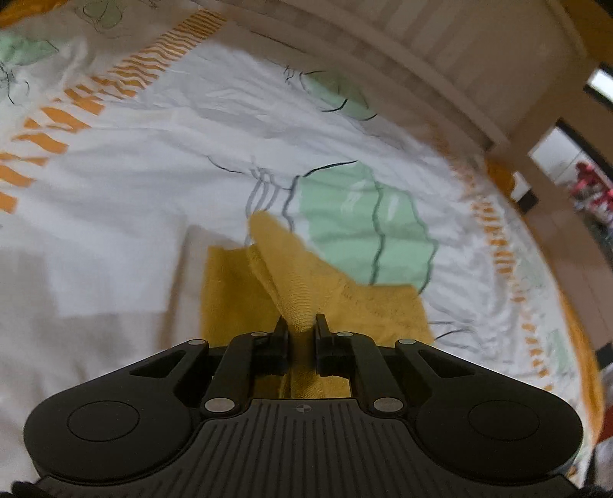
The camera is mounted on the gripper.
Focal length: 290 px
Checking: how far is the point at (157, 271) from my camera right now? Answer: approx. 206 millimetres
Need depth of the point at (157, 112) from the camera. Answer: approx. 315 millimetres
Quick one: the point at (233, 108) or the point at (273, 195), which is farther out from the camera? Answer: the point at (233, 108)
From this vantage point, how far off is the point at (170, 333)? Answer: approx. 184 millimetres
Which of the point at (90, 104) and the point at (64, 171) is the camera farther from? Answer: the point at (90, 104)
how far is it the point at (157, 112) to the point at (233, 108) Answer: approx. 133 millimetres
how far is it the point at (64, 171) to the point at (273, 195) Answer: approx. 241 millimetres
